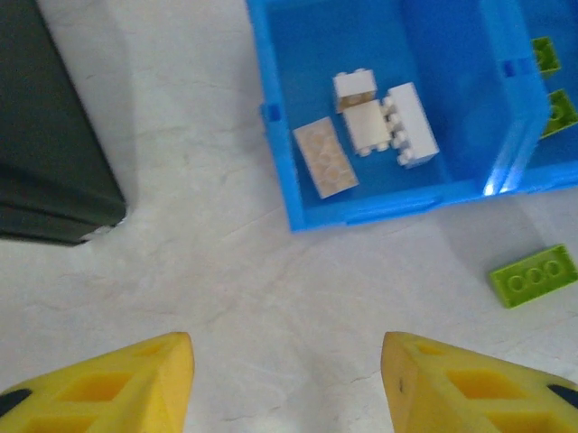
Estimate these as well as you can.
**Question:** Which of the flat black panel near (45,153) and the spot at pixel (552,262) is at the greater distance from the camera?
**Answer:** The spot at pixel (552,262)

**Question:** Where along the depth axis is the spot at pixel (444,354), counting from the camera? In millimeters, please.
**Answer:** 75 mm

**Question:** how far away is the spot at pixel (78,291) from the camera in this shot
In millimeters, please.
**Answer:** 319 mm

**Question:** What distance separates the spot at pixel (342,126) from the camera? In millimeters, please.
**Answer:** 323 mm

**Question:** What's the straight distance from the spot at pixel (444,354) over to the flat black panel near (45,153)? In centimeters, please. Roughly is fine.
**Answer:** 25 cm

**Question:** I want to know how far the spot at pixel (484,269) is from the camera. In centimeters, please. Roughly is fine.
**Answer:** 30 cm

